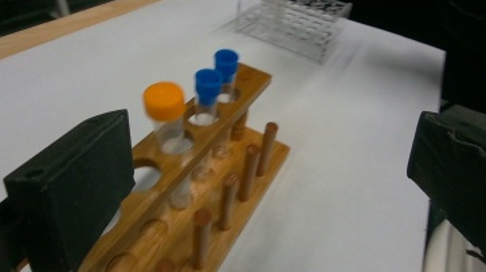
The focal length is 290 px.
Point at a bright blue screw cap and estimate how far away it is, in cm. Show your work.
Pixel: (226, 55)
Edges: (226, 50), (226, 82)
Span in pixels = 82 - 50 = 32 px
Actual span: about 2.1 cm
Depth = focal length * actual span / span in pixels = 290 * 2.1 / 32 = 19.0 cm
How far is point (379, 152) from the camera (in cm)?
30.9
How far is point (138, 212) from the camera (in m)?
0.143
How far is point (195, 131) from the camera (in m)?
0.186
